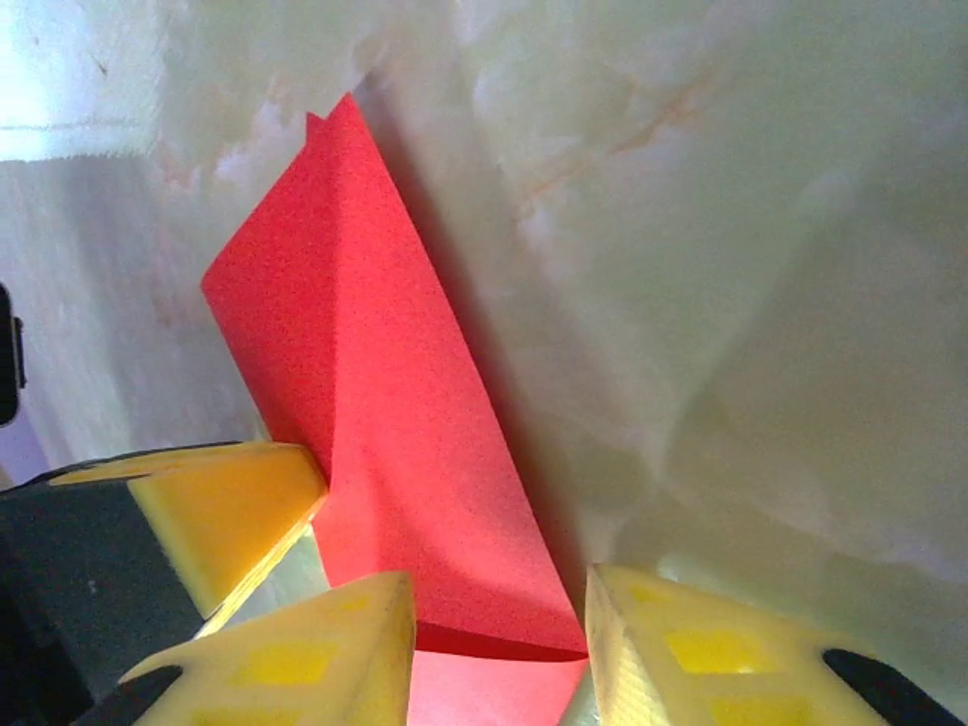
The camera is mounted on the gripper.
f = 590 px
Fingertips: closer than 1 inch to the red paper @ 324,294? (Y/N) N
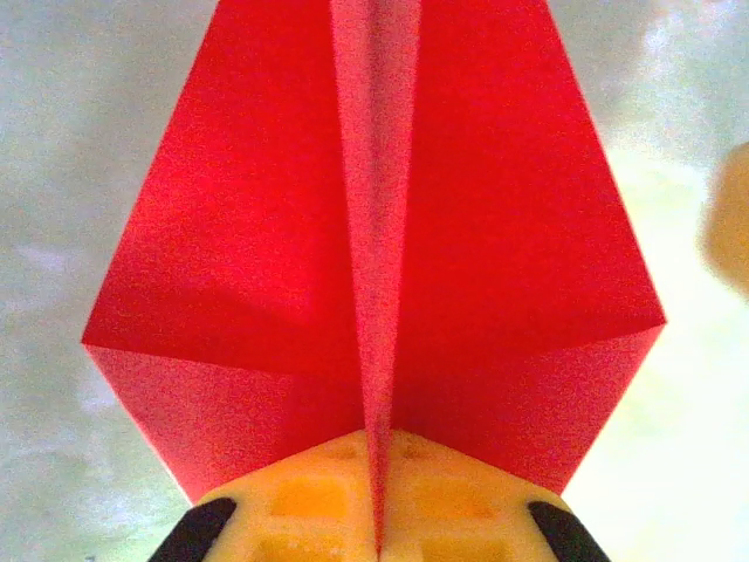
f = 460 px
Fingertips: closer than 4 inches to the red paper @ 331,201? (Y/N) Y
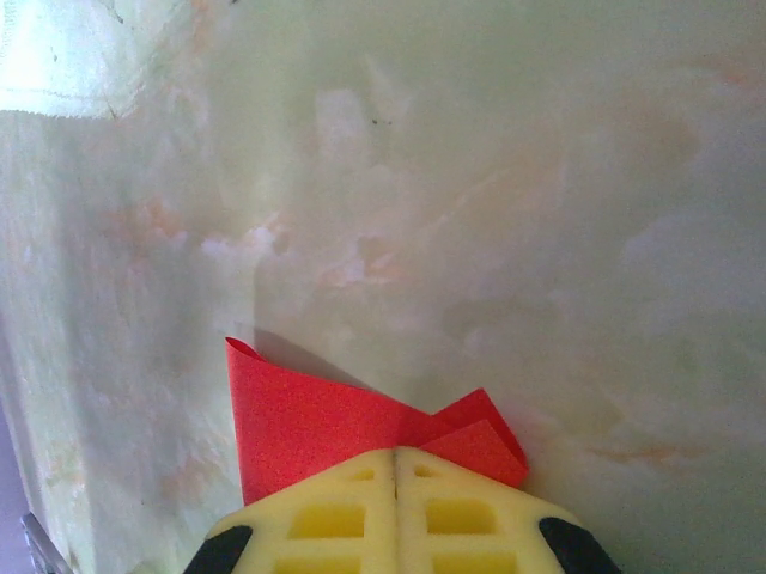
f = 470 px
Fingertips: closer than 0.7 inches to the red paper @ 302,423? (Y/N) N
